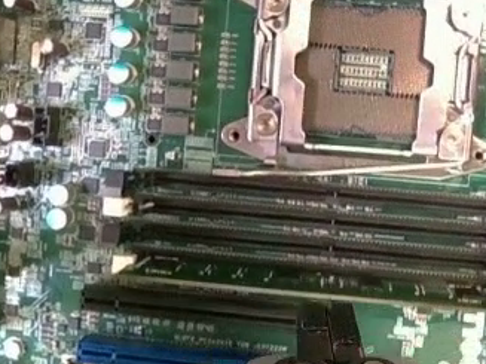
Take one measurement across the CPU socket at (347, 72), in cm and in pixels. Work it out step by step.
Actual size ≈ 8.2 cm
Opposite edges: (253, 76), (478, 67)
Apparent size = √((478 - 253)² + (76 - 67)²) = 225 px
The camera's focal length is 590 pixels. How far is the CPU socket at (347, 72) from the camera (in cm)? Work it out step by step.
Depth = focal length · actual size / apparent size = 590 · 8.2 / 225 = 21.5 cm
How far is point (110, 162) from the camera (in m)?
0.229
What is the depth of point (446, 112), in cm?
21.7
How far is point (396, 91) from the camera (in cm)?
21.8
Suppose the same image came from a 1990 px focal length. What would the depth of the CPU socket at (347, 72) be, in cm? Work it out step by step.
Depth = focal length · actual size / apparent size = 1990 · 8.2 / 225 = 72.5 cm
